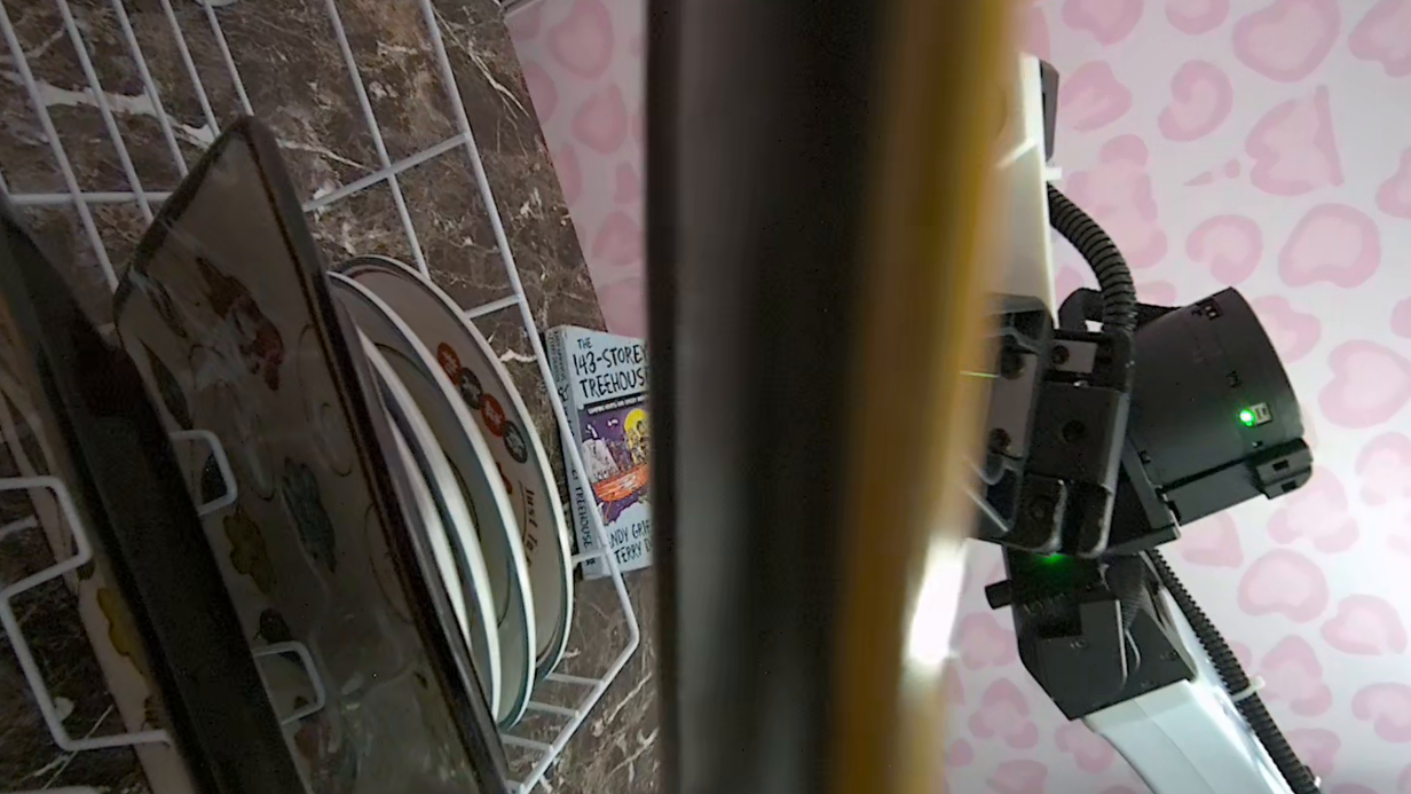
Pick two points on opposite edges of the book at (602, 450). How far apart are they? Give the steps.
Physical size ≈ 17.7 cm
Edge pixels: (596, 330), (608, 546)
Size in the image = √((608 - 596)² + (546 - 330)²) = 216 px
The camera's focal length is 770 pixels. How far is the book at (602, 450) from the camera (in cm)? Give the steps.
Distance = focal length · physical size / size in the image = 770 · 17.7 / 216 = 63.1 cm
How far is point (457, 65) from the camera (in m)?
0.629
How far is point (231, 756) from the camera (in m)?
0.137
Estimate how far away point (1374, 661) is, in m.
0.722
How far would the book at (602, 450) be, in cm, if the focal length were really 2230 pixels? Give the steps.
Distance = focal length · physical size / size in the image = 2230 · 17.7 / 216 = 182.7 cm
